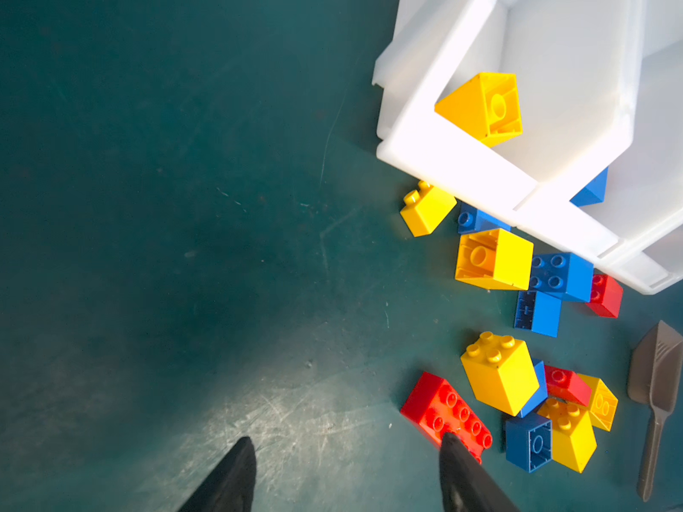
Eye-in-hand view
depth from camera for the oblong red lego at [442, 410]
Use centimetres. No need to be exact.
about 17cm
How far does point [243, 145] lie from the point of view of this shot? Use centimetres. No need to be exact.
about 14cm
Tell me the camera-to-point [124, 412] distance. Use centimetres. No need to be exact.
about 12cm
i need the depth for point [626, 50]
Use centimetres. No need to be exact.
about 16cm
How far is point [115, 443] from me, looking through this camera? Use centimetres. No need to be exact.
about 11cm
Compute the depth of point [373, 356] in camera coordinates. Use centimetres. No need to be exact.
about 17cm
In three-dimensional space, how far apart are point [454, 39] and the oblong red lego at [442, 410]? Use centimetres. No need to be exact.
about 18cm
